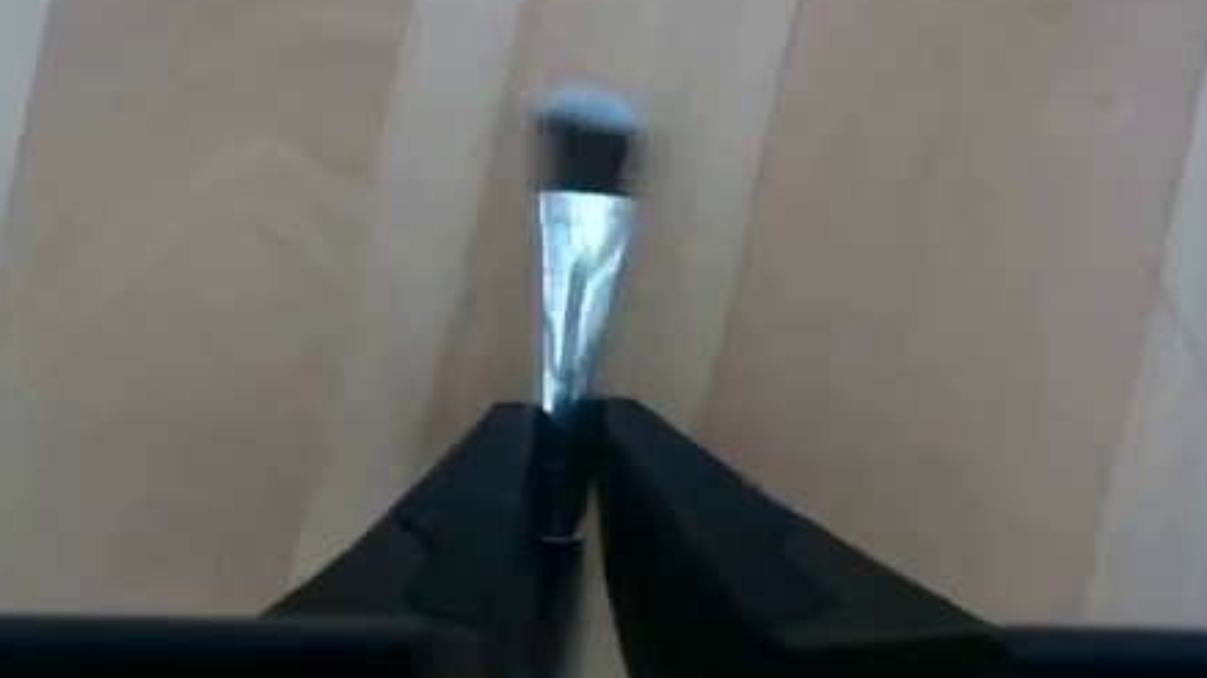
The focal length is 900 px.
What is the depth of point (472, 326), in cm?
9.8
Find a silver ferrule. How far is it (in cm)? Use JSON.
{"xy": [582, 219], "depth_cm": 9.7}
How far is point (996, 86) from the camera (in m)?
0.09
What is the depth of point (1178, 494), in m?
0.09
